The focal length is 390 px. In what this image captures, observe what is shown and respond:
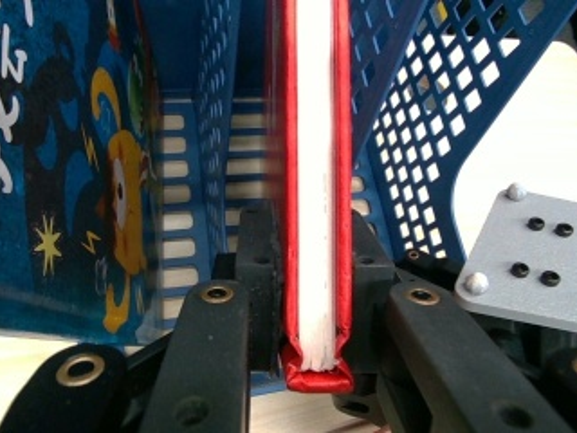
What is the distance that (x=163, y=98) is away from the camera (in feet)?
1.159

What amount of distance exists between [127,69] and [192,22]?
0.287 ft

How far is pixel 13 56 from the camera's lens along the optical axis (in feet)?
0.325

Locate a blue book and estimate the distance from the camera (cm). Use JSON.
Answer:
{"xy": [0, 154], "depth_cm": 9.1}

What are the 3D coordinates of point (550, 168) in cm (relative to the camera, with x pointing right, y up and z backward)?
(29.0, 5.3, -44.9)

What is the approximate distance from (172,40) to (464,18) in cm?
20.6

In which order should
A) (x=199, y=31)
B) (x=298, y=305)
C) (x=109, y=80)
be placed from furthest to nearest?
(x=199, y=31) > (x=109, y=80) > (x=298, y=305)

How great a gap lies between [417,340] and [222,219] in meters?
0.192

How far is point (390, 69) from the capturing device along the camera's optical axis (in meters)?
0.201

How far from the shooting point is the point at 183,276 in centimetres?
30.8

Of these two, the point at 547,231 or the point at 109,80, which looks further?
the point at 109,80

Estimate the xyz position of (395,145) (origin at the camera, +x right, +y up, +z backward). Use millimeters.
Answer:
(92, 62, -344)

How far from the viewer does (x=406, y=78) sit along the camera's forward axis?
324mm

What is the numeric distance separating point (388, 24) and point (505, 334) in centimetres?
15.7

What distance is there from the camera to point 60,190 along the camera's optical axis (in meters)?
0.123

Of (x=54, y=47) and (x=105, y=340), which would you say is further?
(x=105, y=340)

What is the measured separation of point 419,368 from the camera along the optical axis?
0.063 meters

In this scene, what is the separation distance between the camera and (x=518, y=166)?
439 millimetres
